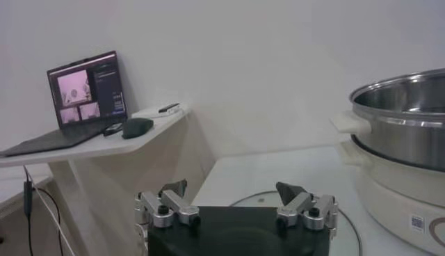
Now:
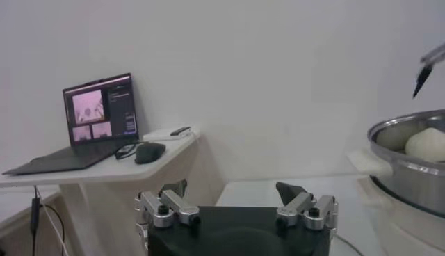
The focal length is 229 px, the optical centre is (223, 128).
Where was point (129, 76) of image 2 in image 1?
[114, 54]
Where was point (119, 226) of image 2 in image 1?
[114, 207]
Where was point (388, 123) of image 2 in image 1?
[371, 87]
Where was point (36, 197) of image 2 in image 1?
[28, 180]
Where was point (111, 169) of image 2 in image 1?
[99, 145]
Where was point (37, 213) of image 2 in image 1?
[29, 196]
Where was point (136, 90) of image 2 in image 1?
[122, 68]
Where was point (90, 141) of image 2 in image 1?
[78, 123]
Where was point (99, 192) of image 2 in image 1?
[92, 174]
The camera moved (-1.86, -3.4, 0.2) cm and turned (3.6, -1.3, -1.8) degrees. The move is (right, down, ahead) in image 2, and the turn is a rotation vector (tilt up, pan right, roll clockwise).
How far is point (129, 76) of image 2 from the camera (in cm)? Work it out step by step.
Match in image 1: (114, 54)
Lens distortion: small
With the camera's turn undone = (114, 54) rotated by (-3.6, 1.3, 1.8) degrees = (124, 67)
Parallax in y = 67 - 76 = -9 px, too small to triangulate
Depth by eye ≈ 84.4 cm
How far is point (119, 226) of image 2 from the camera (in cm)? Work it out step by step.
Match in image 1: (114, 207)
Lens distortion: small
With the camera's turn undone = (114, 207) rotated by (-3.6, 1.3, 1.8) degrees = (115, 219)
Parallax in y = 219 - 226 = -7 px, too small to triangulate
Depth by eye ≈ 105.9 cm
